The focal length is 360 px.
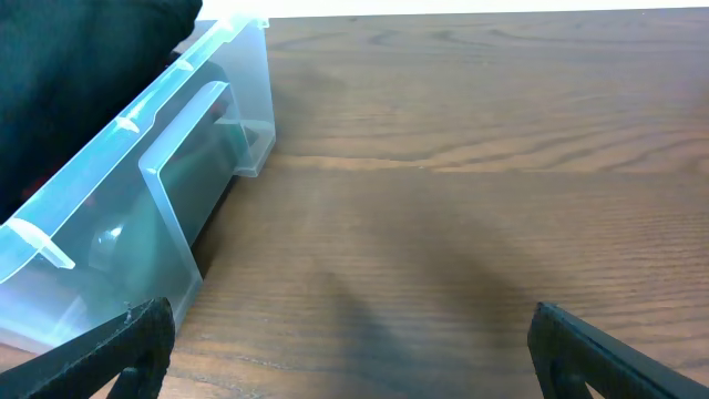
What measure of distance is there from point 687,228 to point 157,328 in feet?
1.123

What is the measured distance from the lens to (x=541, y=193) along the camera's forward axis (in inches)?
11.47

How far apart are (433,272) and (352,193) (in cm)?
9.4

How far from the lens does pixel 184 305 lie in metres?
0.233

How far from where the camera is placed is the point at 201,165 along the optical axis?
0.247m

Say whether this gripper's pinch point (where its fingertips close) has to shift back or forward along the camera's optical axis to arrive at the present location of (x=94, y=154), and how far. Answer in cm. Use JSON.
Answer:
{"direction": "forward", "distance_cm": 4.2}

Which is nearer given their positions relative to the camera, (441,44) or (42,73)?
(42,73)

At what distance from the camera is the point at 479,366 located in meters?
0.206

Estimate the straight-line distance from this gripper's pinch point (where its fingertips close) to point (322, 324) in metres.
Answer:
0.141

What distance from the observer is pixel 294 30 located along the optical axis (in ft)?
1.710

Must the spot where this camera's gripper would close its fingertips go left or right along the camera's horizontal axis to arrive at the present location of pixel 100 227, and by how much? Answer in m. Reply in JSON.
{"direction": "left", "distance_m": 0.109}

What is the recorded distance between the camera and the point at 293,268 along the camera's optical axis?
0.256m

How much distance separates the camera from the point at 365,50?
1.538 ft

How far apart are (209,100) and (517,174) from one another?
0.249m

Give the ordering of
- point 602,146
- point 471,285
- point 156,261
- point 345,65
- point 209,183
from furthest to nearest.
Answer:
point 345,65 → point 602,146 → point 209,183 → point 471,285 → point 156,261

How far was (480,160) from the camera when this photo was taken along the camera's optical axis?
321 mm

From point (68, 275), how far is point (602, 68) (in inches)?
20.50

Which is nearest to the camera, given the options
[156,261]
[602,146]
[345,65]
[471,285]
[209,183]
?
[156,261]

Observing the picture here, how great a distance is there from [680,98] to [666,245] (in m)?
0.214

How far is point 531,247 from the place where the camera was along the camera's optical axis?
25.8 centimetres

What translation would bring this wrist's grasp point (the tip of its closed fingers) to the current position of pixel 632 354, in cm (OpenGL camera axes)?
(5.5, 0.4, 2.5)

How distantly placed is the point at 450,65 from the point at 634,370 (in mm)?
419

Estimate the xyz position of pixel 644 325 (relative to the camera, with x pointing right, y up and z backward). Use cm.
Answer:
(17.9, -7.8, -21.7)

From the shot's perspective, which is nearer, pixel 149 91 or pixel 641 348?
pixel 149 91

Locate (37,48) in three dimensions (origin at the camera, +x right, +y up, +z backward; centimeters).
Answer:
(-13.4, 6.4, -15.2)

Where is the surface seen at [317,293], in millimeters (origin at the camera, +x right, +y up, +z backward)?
(-23, -64, -242)

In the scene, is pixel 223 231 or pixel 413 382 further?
pixel 223 231
